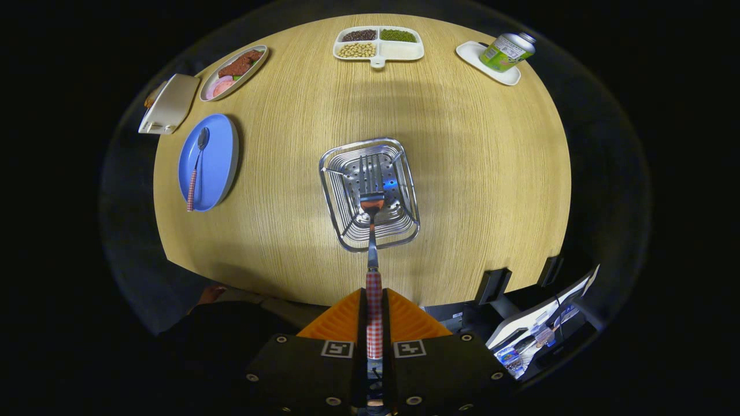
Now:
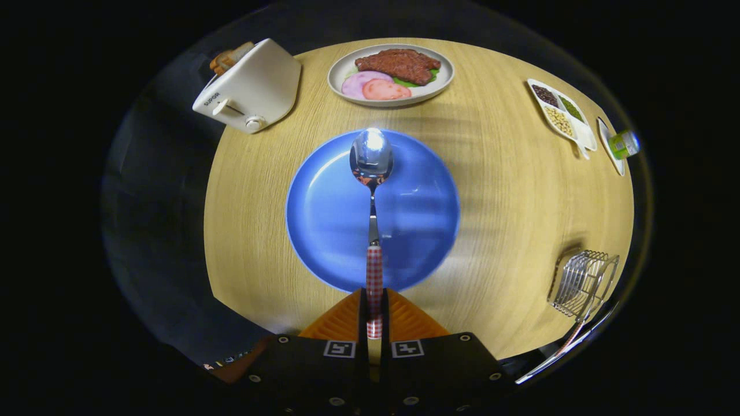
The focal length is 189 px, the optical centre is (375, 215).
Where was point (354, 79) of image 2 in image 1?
[213, 86]
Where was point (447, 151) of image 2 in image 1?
[243, 113]
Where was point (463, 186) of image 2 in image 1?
[248, 132]
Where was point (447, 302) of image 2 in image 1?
[250, 218]
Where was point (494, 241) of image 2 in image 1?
[266, 164]
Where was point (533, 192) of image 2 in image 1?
[300, 118]
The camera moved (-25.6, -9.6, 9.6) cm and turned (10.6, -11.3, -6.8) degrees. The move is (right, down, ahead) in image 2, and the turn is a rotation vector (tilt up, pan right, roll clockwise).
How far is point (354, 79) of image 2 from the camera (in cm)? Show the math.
Match in image 1: (213, 86)
Lens distortion: too large to triangulate
Depth by eye ≈ 23.0 cm
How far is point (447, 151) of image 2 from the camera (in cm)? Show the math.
Match in image 1: (243, 113)
Lens distortion: too large to triangulate
Depth by eye ≈ 21.6 cm
